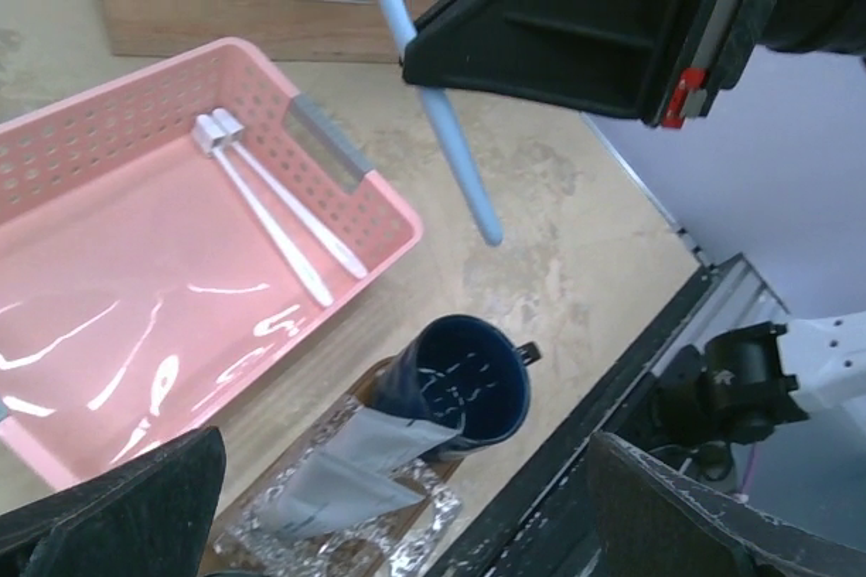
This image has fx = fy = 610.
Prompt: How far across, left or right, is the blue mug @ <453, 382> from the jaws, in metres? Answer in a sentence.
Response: The side-to-side move that centers the gripper on the blue mug @ <453, 382> is 0.022 m to the right.

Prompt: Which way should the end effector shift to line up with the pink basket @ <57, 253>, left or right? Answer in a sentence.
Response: Relative to the end effector, the pink basket @ <57, 253> falls on the left.

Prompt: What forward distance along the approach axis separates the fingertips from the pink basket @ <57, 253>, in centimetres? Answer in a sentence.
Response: The along-axis distance from the fingertips to the pink basket @ <57, 253> works out to 24.5 cm.

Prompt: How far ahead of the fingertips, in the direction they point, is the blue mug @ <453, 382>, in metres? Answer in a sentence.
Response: Ignoring sideways offset, the blue mug @ <453, 382> is ahead of the fingertips along the gripper's axis by 0.203 m.

